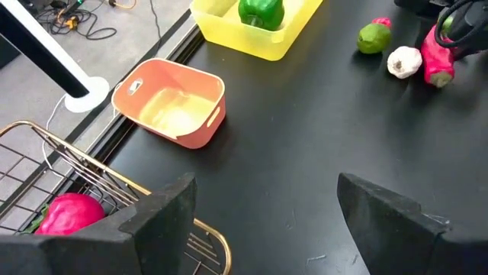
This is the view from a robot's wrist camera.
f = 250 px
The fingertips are 0.204 m off the work surface.
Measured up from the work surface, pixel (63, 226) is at 0.060 m.
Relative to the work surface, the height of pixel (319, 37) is 0.000 m.
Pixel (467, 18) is 0.102 m above the work surface.
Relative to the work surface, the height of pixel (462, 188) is 0.000 m.
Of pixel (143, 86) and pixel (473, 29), pixel (473, 29) is higher.
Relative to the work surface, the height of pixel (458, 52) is 0.032 m.
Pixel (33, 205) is 0.025 m above the work surface.
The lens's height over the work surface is 0.309 m.
